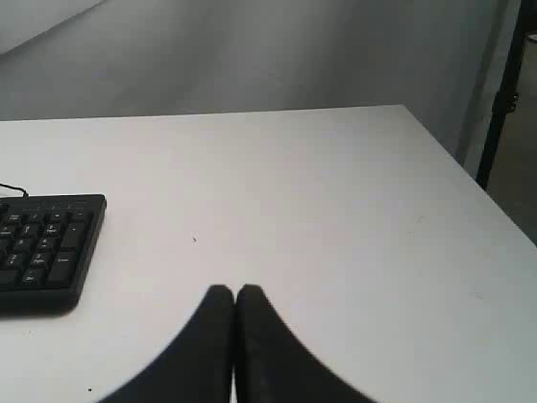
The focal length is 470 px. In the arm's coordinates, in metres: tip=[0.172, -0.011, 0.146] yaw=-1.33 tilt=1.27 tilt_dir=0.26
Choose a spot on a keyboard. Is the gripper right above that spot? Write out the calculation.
Keyboard: pixel (2, 257)
Where the gripper would land: below the picture
Error right in the picture ~ -0.186 m
Error up in the picture ~ 0.207 m
Picture right, in the arm's axes = (cos(yaw), sin(yaw)) = (cos(-1.33), sin(-1.33)) = (0.238, -0.971)
Picture up, in the arm's axes = (-sin(yaw), cos(yaw)) = (0.971, 0.238)
Move = error right * picture right + error up * picture up = -0.186 * (0.238, -0.971) + 0.207 * (0.971, 0.238) = (0.157, 0.230) m
New position = tip + move = (0.172, -0.011) + (0.157, 0.230) = (0.329, 0.219) m
Distance to move = sqrt(0.157**2 + 0.230**2) = 0.278 m
Lined up (within 0.02 m)? 0.278 >= 0.02, so no
